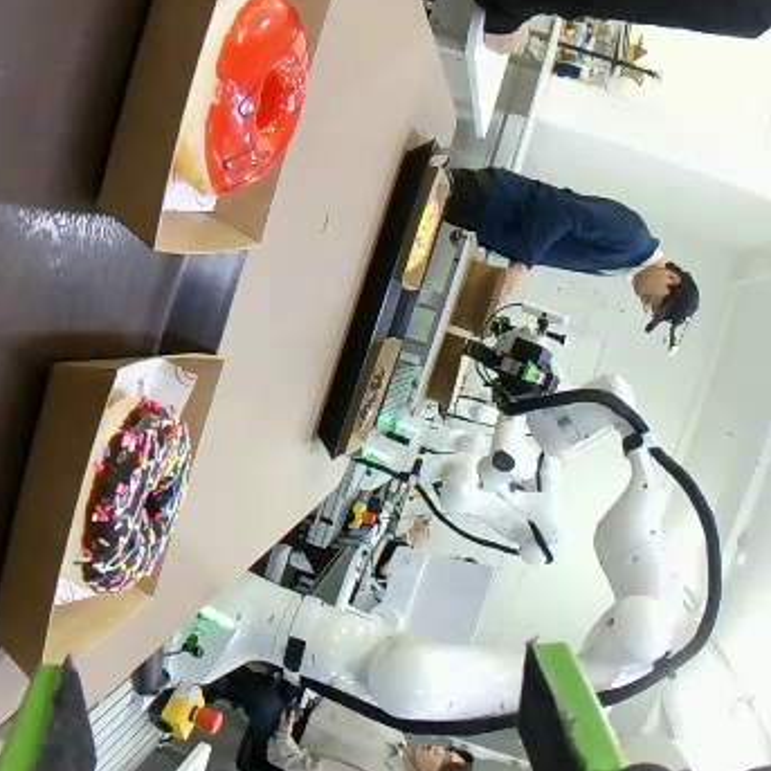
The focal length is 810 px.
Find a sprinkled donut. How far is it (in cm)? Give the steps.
Location: (140, 475)
Opposite edges: (113, 593), (157, 402)
Size in the image = √((157 - 113)² + (593 - 402)²) = 196 px
True size ≈ 9.3 cm
Distance = focal length × true size / size in the image = 810 × 9.3 / 196 = 38.4 cm
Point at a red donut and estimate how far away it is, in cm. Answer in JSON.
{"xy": [234, 142], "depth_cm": 34.0}
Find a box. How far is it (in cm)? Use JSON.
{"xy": [185, 3], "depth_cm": 27.6}
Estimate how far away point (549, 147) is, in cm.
450.3
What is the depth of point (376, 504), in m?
3.103
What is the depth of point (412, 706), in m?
1.058
